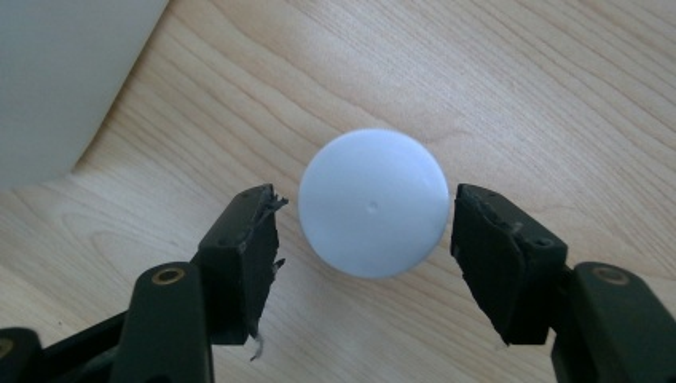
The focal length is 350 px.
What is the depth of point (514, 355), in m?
0.15
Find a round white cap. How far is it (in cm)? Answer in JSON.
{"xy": [373, 198], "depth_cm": 9.3}
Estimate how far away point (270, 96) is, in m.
0.14
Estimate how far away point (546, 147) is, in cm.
13.8
